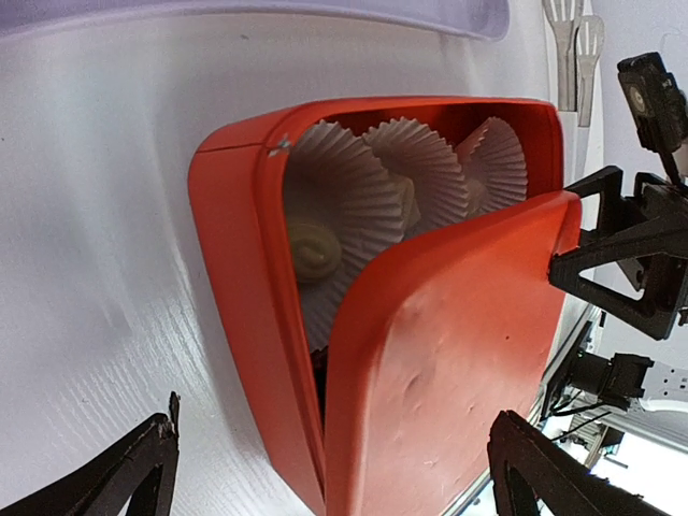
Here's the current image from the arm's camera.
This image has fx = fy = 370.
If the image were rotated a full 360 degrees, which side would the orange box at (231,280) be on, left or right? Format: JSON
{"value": "left"}
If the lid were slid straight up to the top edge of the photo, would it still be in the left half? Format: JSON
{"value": "no"}
